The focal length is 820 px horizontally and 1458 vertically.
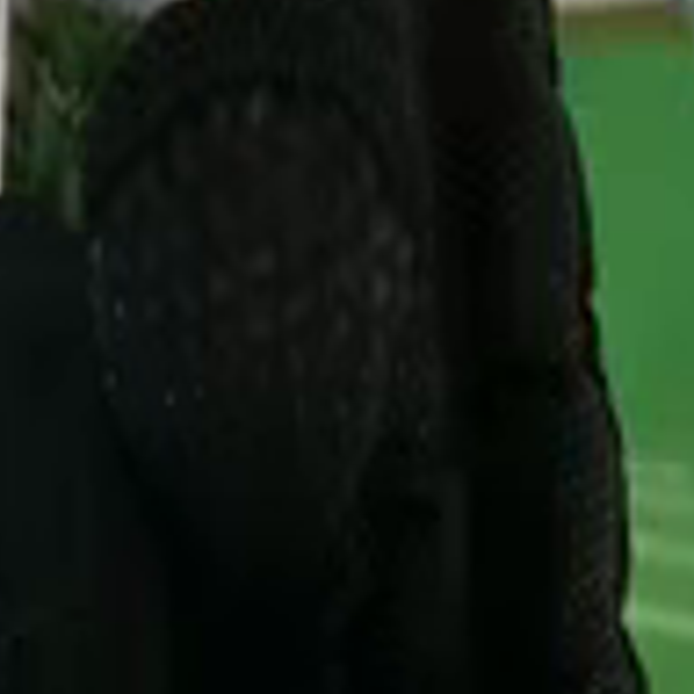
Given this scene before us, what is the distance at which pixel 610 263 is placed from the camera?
1.084 metres

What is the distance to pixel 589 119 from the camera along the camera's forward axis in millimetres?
1079

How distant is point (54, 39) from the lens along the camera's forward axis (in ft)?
9.420

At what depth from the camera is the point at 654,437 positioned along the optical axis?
1082 mm
